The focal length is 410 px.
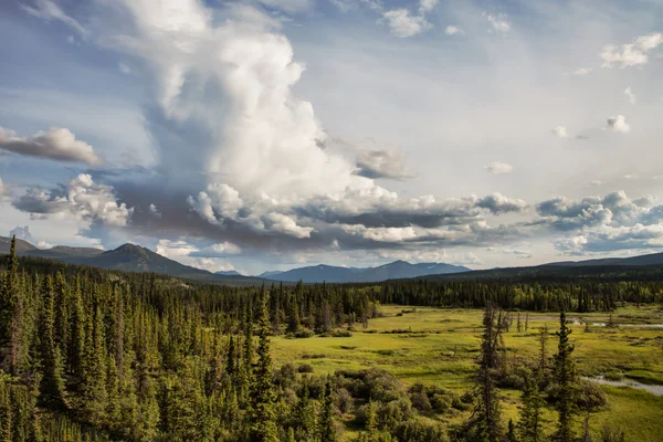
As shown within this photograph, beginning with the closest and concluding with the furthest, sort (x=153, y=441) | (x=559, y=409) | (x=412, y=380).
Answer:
1. (x=559, y=409)
2. (x=153, y=441)
3. (x=412, y=380)

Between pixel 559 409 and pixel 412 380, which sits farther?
pixel 412 380

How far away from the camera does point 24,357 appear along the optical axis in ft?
252

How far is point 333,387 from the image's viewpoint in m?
59.4

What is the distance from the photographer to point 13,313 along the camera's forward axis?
246 feet

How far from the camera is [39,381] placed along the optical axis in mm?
70875

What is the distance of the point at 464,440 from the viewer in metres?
39.8

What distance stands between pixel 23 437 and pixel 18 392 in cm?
1579

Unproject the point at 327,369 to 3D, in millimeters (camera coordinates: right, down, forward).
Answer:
(-692, 26606, 73062)

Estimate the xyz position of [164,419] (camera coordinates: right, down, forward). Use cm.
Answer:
(-2309, 2735, 5628)

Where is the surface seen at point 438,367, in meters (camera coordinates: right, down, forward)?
(19.04, 26.14, 72.88)

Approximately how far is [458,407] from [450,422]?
6.23 m

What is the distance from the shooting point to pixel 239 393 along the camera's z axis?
218 ft

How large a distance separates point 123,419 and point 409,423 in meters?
39.0

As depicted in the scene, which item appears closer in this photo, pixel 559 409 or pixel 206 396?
pixel 559 409

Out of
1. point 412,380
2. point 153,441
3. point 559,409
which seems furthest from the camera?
point 412,380

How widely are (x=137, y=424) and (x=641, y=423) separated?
61915 mm

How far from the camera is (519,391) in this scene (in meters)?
61.2

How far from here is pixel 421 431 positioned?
145ft

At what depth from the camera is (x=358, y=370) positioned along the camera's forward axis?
229 ft

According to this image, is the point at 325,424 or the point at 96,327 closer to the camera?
the point at 325,424

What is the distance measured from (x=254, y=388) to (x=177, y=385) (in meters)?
21.2

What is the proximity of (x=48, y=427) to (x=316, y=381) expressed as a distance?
3633cm
